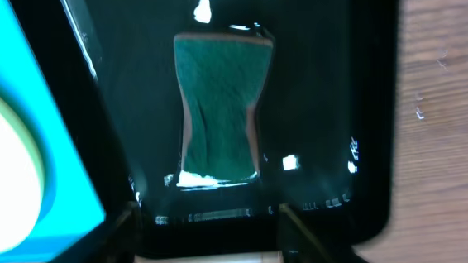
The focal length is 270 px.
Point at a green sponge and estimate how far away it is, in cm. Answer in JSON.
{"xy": [222, 60], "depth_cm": 14.8}
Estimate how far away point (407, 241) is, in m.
0.220
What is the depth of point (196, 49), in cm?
14.6
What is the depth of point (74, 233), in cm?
25.2
